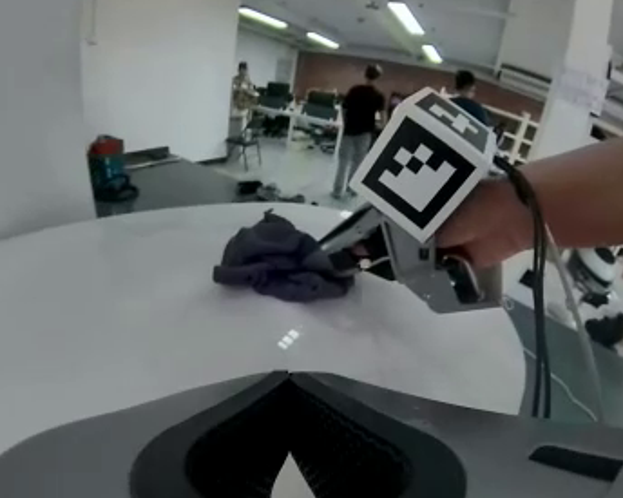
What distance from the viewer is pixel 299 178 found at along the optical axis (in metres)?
3.707

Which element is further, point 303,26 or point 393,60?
point 393,60

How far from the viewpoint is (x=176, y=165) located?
2.733 metres

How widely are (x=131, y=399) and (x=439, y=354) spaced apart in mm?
259

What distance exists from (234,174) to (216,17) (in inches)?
81.27

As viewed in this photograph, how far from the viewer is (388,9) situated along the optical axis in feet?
10.473

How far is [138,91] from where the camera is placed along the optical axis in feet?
7.721

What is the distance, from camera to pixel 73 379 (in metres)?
0.142

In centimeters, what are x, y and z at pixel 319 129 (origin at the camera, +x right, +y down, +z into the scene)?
(17.4, -220.4, 479.5)

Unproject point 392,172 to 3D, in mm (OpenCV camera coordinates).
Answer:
(52, -48, 169)

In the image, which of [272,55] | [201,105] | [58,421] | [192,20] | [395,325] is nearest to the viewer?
[58,421]

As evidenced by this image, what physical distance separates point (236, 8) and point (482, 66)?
192.61 inches

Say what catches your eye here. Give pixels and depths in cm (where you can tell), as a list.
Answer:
- tabletop (20,321)
- cloth (279,258): 26.8 cm

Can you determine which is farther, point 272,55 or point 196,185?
point 272,55

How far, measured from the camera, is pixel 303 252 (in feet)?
0.910

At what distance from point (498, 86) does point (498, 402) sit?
6.674 meters

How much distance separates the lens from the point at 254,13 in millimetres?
3451

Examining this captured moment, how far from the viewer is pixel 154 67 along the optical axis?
92.88 inches
